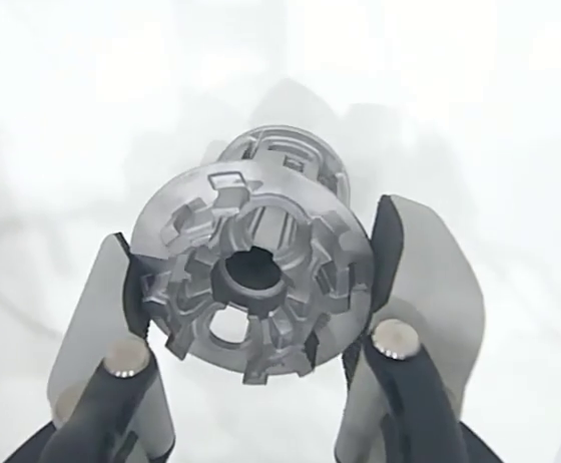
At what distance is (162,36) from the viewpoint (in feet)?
0.457

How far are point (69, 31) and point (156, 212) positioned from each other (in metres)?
0.081

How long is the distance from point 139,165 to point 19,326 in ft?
0.333

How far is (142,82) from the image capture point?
14.7 centimetres

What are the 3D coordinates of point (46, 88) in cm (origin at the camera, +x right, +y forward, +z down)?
(-7.5, 15.2, -4.5)

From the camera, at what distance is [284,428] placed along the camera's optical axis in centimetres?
21.6

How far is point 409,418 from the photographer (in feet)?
0.231

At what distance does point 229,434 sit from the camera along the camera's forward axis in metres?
0.223

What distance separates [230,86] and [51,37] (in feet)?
0.186

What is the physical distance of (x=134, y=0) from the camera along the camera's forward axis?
135 mm

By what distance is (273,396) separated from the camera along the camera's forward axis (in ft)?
0.681

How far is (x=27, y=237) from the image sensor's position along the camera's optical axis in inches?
7.25

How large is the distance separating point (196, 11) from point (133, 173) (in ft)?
0.192

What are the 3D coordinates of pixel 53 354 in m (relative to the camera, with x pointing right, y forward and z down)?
(-0.100, 0.215, 0.055)

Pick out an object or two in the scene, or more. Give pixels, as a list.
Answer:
- metal hub (245, 284)

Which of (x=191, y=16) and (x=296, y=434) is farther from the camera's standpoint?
(x=296, y=434)
